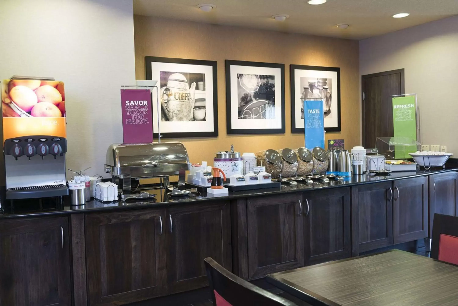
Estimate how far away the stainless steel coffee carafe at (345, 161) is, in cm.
409.0
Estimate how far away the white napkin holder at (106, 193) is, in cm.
293.4
